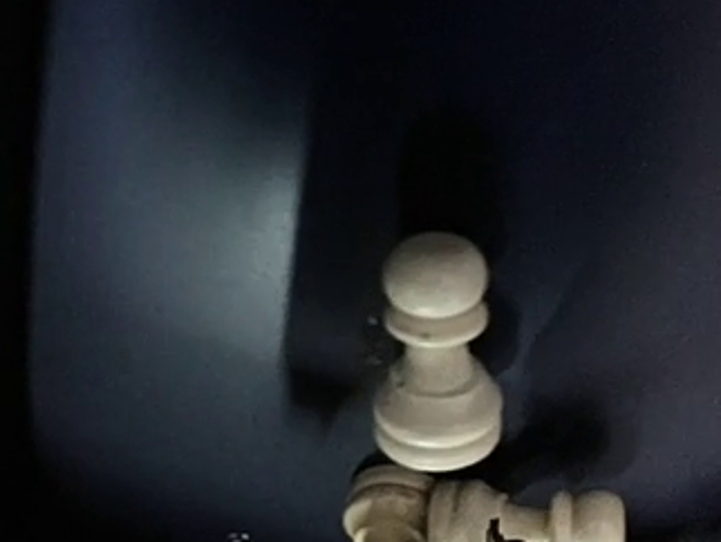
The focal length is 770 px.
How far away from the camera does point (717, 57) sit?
0.072 m

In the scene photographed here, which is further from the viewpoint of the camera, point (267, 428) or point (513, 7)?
point (267, 428)

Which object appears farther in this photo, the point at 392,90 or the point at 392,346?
the point at 392,346

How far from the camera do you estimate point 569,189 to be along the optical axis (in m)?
0.084

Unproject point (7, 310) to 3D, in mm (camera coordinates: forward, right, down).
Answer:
(98, -48, 6)

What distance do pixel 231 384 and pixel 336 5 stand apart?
0.058m

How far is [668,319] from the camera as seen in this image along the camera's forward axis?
9.3 centimetres

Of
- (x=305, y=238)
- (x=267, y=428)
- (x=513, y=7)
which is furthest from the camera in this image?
(x=267, y=428)

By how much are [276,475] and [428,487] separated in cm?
2.5

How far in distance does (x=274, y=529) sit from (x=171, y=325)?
0.047m

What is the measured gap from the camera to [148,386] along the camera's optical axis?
0.370 ft

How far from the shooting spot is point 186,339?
10.6cm

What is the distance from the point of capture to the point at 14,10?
2.82 inches

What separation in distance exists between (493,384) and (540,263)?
0.67 inches

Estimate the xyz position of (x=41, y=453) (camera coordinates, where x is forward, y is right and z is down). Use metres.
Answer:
(0.126, -0.056, 0.033)

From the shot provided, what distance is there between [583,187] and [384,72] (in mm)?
26

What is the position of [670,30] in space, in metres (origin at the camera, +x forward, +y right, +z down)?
(0.072, 0.032, -0.024)

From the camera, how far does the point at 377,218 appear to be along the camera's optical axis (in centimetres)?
9.0

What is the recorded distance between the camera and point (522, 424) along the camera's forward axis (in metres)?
0.107

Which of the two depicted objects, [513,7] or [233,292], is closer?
[513,7]

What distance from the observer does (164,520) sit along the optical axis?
0.134 m

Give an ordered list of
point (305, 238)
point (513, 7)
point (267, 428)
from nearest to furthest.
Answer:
1. point (513, 7)
2. point (305, 238)
3. point (267, 428)

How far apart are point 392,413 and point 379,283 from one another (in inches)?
0.63
